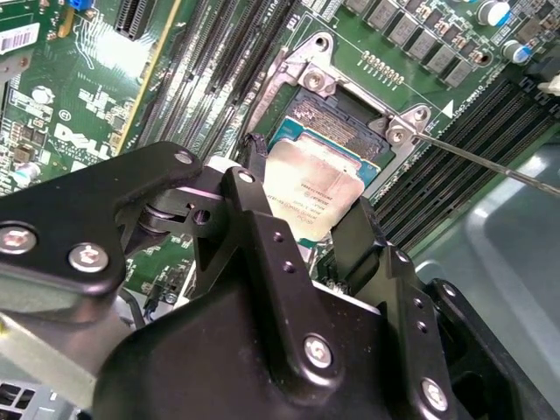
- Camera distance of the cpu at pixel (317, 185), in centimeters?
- 14.9 centimeters or so.
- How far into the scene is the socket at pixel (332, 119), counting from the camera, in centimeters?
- About 15.8 centimeters from the camera.
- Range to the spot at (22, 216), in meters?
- Depth: 0.064 meters.
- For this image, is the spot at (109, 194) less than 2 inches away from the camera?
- No
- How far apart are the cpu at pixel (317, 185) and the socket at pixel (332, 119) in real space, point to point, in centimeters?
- It's about 3.3 centimeters.
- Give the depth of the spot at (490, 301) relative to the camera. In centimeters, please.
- I'd say 16.0 centimeters.
